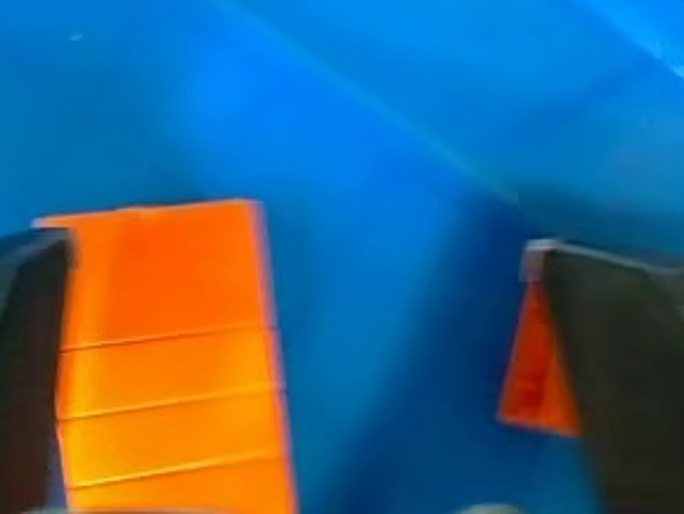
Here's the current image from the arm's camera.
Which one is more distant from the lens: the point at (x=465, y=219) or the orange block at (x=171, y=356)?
The point at (x=465, y=219).
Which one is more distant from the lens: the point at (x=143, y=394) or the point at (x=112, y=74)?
The point at (x=112, y=74).
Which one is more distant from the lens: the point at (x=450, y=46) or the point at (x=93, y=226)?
The point at (x=450, y=46).
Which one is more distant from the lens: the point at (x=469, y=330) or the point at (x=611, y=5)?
The point at (x=469, y=330).
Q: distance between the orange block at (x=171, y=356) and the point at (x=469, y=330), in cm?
6.3 cm.
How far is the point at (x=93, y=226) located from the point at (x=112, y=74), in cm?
4.1 cm.
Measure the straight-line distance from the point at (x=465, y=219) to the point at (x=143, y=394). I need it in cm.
7.3 cm.
